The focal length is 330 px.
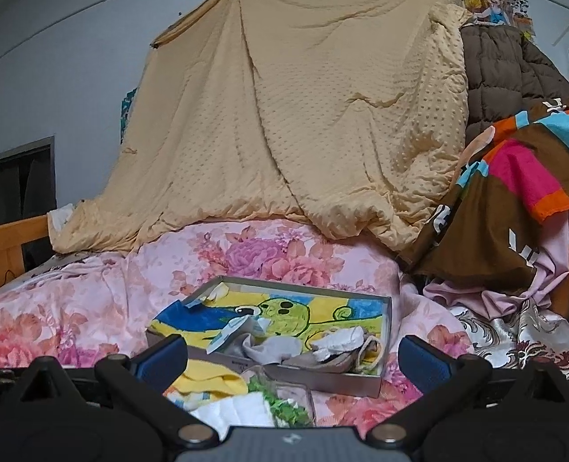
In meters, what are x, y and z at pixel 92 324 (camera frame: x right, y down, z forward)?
(-0.336, 0.156, 0.486)

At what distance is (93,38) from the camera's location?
1.26 m

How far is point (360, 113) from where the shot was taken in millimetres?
974

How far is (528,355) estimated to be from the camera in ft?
0.86

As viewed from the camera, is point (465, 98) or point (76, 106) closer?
point (465, 98)

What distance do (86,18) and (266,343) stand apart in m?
1.85

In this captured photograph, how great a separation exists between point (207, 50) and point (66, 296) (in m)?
1.02

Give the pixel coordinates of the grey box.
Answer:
(387, 318)

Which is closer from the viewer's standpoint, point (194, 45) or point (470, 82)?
point (470, 82)

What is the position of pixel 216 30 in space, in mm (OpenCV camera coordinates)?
(-269, -793, 1105)

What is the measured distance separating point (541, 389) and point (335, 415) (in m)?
0.31

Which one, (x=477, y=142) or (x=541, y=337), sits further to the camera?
(x=477, y=142)

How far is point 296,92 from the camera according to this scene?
1009 mm

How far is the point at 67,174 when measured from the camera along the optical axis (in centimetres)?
139.0

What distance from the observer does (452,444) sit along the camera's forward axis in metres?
0.04

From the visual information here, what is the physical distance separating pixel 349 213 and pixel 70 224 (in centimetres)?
71.9

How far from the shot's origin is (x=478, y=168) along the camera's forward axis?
20.05 inches

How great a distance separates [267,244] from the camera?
0.74 m
